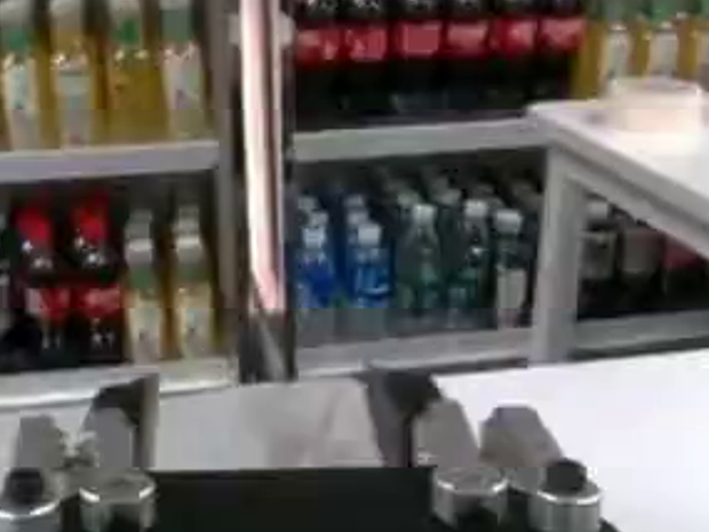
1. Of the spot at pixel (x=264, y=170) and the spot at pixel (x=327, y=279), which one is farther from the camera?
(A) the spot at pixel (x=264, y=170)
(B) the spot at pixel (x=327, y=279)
B
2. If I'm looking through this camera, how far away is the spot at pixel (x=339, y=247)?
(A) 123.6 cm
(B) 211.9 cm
A
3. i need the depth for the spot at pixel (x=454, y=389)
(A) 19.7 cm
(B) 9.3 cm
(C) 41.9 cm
C
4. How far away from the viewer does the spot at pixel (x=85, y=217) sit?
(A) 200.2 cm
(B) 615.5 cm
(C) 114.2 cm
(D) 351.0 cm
C
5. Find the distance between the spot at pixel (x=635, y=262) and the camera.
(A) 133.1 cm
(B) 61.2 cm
A
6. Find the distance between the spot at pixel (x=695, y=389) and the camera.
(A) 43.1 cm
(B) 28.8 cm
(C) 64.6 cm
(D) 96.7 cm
A
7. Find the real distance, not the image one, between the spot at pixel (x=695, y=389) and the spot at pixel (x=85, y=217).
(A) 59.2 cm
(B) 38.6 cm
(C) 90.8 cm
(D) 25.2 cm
C
